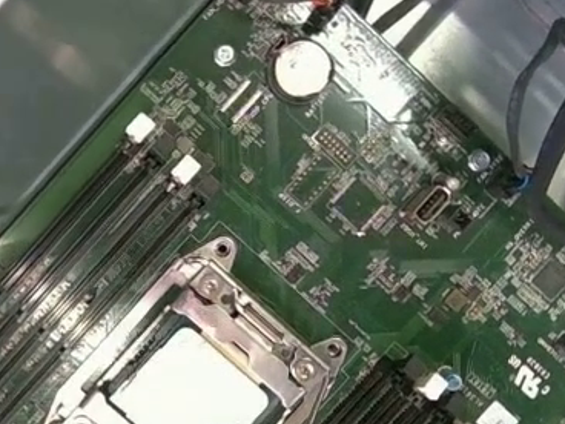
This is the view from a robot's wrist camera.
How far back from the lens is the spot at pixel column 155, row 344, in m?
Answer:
About 0.216 metres.
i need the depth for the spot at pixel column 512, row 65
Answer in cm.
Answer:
About 25.3 centimetres.
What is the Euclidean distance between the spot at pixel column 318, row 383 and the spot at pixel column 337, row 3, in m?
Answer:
About 0.135 metres.
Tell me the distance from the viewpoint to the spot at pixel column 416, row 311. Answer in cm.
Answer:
About 23.6 centimetres.
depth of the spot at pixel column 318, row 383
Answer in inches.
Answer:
About 9.0 inches.
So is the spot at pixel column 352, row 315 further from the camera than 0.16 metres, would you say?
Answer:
Yes.
